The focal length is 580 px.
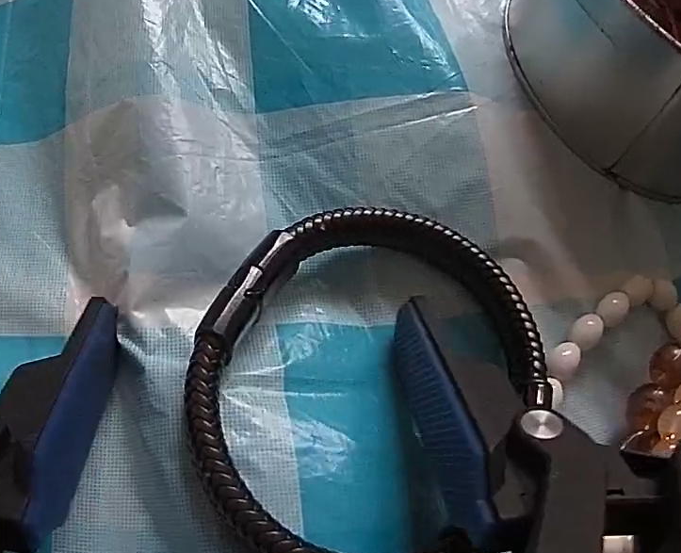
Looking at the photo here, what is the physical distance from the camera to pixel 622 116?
0.445 feet

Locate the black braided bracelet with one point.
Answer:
(517, 304)

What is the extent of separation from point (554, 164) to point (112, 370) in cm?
12.1

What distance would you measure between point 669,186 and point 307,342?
0.372 feet

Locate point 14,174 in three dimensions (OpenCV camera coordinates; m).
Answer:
(-0.082, -0.023, 0.129)

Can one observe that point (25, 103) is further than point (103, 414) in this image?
Yes

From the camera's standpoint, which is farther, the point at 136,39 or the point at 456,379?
the point at 136,39

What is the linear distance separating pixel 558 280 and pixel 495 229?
21 mm

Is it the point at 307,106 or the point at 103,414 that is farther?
the point at 307,106

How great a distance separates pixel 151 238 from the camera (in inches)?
4.69

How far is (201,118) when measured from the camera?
0.134 meters

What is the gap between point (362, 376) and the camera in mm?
119

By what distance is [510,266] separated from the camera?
13.7 cm

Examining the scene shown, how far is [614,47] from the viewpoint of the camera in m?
0.124

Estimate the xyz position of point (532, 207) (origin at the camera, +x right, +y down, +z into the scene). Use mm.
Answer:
(49, -16, 143)

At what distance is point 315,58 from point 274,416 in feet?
0.298

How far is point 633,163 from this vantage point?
146 millimetres

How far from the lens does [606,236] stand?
0.146m
